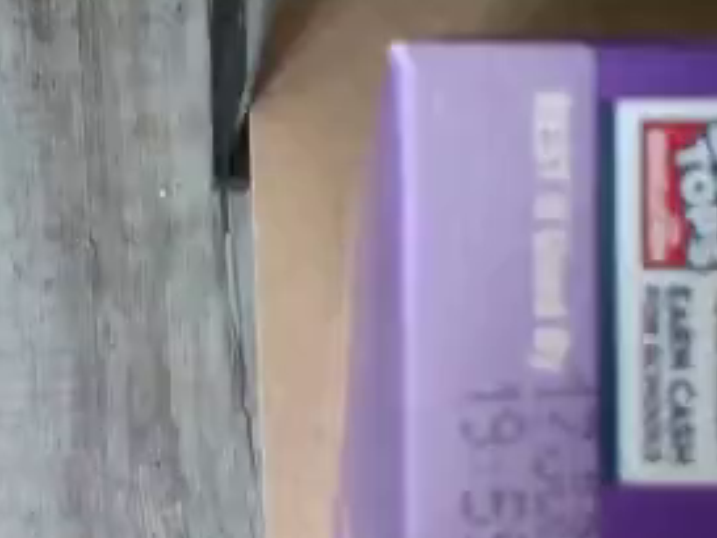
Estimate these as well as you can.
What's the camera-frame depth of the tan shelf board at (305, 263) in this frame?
roughly 304 mm
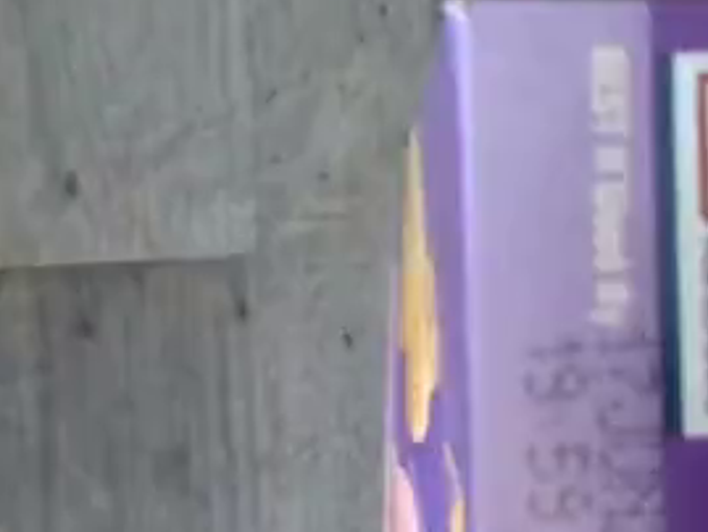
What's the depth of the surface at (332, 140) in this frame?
roughly 471 mm
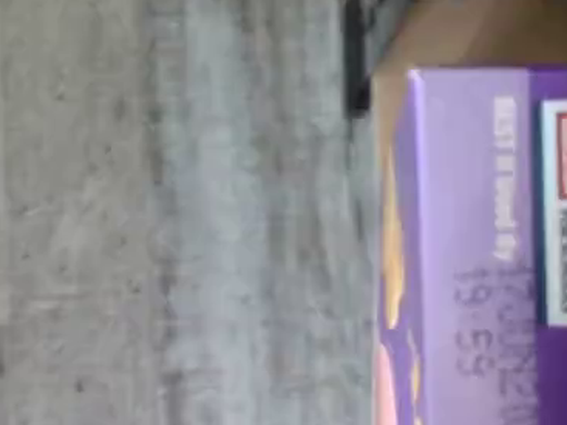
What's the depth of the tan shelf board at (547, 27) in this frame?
roughly 321 mm
